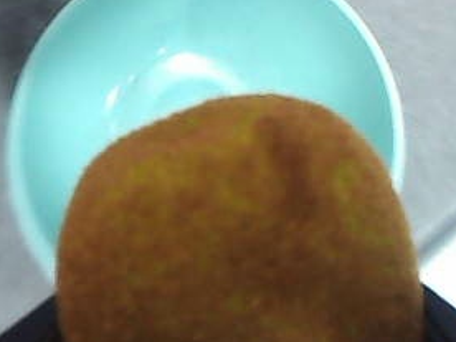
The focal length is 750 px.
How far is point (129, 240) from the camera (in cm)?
9.6
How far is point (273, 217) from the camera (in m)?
0.097
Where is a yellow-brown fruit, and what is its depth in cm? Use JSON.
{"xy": [242, 308], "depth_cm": 9.6}
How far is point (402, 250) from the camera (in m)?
0.105
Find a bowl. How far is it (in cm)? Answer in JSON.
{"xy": [182, 50], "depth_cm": 27.3}
